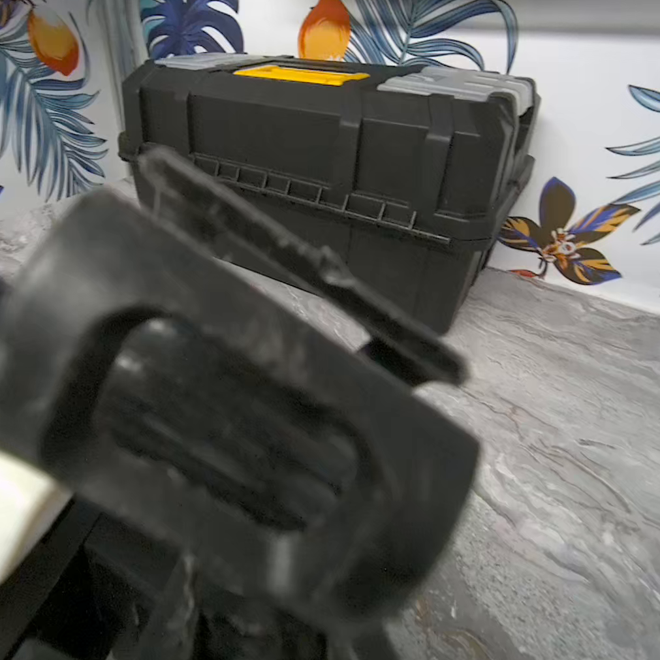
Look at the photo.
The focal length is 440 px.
Q1. Tell me how to nudge the arm so it's aiming right at the black toolbox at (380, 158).
A1. Move the gripper 8.6 centimetres to the right and 4.0 centimetres up.

Q2. Quick one: depth of the black toolbox?
A2. 34.8 centimetres.

